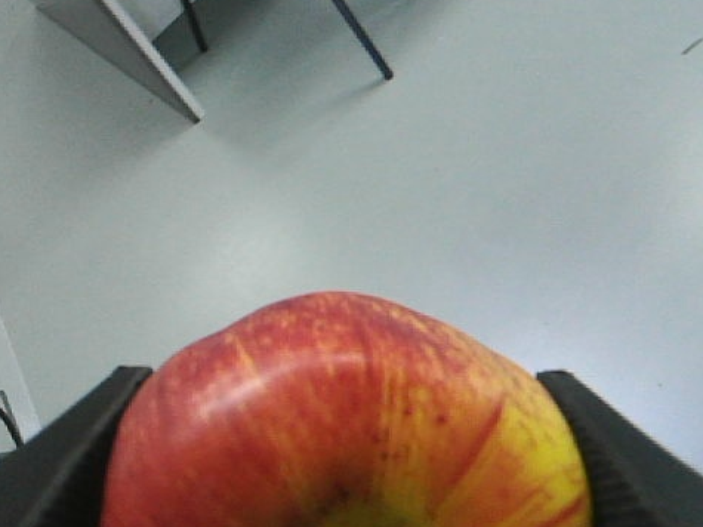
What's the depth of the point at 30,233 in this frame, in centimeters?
~162.0 cm
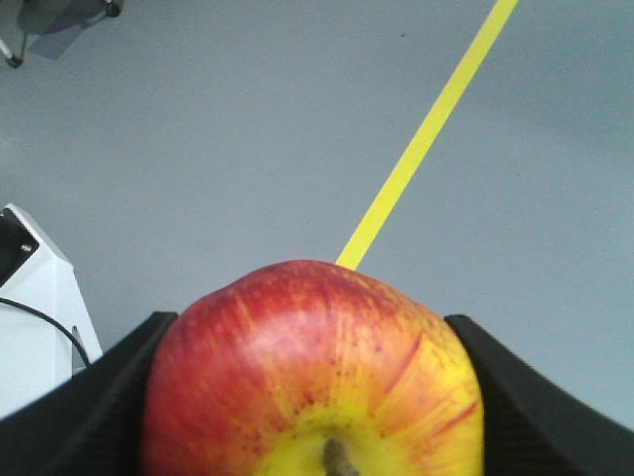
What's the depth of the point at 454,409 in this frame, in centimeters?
~9.3 cm
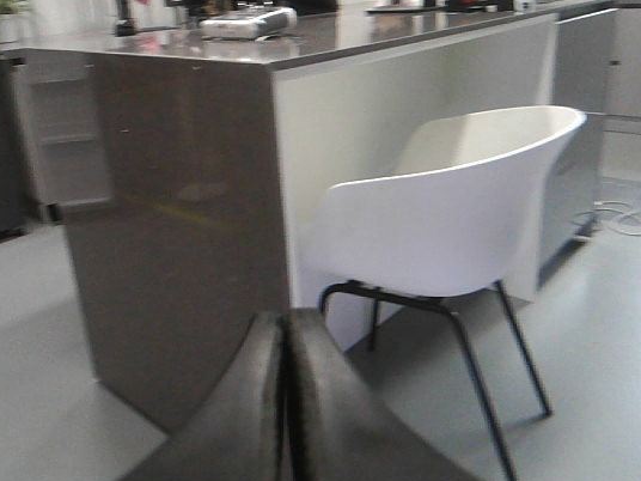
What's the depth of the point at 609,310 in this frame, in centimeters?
~194.7 cm
